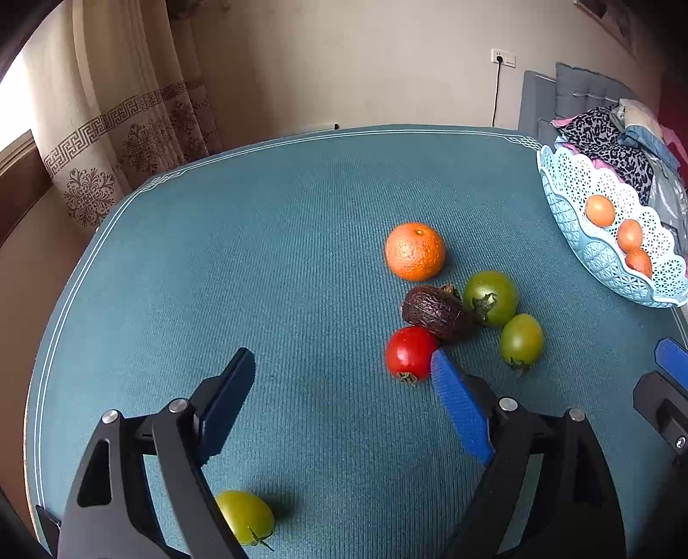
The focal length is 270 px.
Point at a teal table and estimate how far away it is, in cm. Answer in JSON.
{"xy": [215, 280], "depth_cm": 19.1}
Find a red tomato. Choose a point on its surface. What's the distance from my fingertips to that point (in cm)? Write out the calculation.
Where the fingertips would meet: at (340, 351), depth ~ 13.1 cm
Red tomato: at (408, 353), depth ~ 12.0 cm
Ahead = object depth - fingertip depth = 12.0 - 13.1 = -1.1 cm
Right of the fingertips ~ 3.2 cm
Down from the fingertips ~ -0.1 cm
Straight-line distance = sqrt(ahead**2 + right**2 + down**2) = sqrt((-1.1)**2 + 3.2**2 + (-0.1)**2) = 3.4 cm
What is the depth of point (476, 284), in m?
0.138
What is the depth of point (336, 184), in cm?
26.3
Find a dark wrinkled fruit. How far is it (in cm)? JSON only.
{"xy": [434, 312], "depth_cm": 12.1}
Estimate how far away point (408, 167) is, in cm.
27.9
